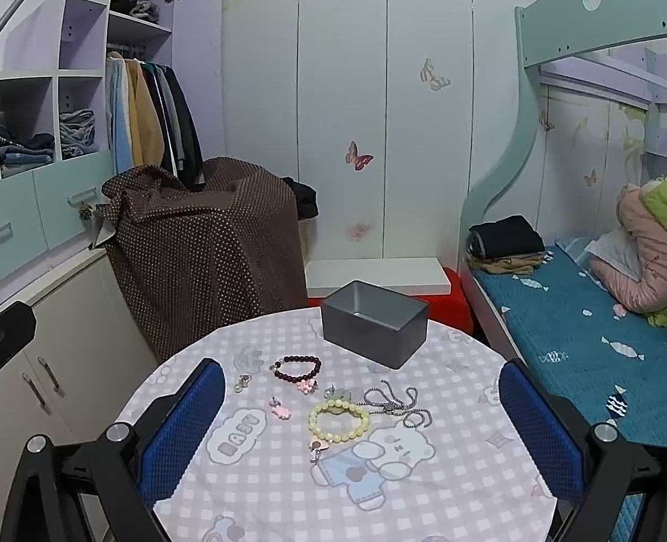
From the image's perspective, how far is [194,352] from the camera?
1.712 feet

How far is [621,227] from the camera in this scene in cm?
108.4

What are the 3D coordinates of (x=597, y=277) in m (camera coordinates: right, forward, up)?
(1.158, 1.164, -0.035)

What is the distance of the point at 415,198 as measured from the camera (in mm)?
1526

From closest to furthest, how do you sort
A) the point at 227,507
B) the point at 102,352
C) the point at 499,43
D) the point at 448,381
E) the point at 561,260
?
the point at 227,507 < the point at 448,381 < the point at 102,352 < the point at 499,43 < the point at 561,260

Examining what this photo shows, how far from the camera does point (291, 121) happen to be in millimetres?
1429

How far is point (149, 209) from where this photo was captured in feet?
2.89

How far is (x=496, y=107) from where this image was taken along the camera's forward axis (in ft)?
4.26

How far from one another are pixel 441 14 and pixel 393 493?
5.508ft

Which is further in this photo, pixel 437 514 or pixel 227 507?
pixel 227 507

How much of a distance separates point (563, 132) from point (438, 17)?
0.82 meters

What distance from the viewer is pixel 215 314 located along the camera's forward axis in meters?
0.92

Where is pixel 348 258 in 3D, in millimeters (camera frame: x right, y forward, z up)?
(76, 1676, 61)

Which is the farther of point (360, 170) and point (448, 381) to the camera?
point (360, 170)

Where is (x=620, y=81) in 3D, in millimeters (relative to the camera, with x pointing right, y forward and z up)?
(1460, 1065, 994)

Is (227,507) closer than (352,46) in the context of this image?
Yes

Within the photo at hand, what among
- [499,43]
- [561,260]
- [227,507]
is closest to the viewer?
[227,507]

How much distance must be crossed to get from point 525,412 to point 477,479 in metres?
0.28

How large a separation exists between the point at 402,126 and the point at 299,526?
1.49m

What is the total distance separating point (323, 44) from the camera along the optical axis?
1268 mm

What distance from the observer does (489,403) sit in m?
0.38

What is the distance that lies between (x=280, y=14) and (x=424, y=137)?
897mm

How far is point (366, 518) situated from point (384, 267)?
1.32 metres
